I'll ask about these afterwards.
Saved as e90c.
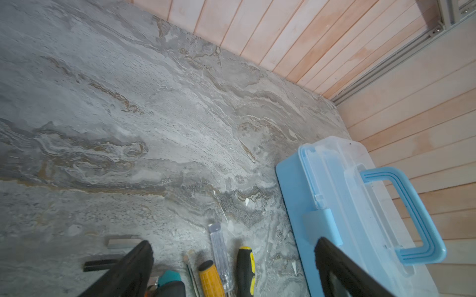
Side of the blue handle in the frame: right.
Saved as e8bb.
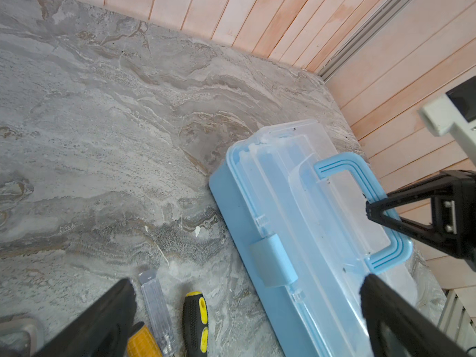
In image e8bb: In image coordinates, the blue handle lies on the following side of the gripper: right.
